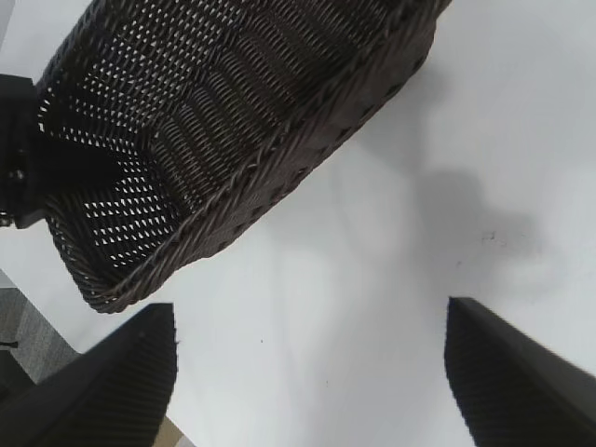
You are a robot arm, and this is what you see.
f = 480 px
How far would I have to move to get from the surface at (429, 255) to the surface at (456, 234) in a straight line?
2.1 cm
which one is more distant the surface at (453, 361) or the surface at (67, 256)
the surface at (67, 256)
How far do you reckon the surface at (372, 386) is from the surface at (67, 256)?
21.7 cm
Determine the distance from the surface at (453, 361) to the surface at (359, 321).
19.9 cm
Tell me the distance from the viewpoint to the surface at (372, 386).
30.1 cm
